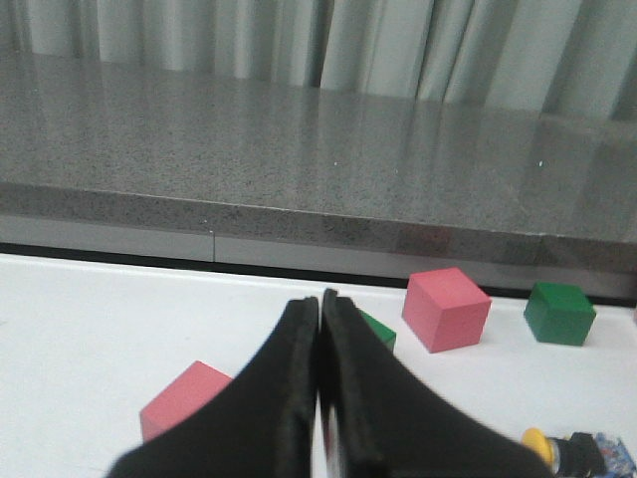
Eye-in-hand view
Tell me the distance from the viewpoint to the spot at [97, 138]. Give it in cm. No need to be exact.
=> 67
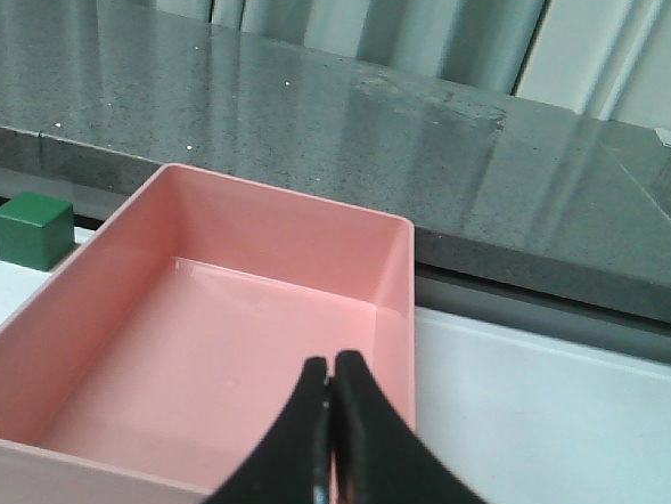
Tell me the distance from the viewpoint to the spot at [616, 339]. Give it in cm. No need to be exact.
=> 59
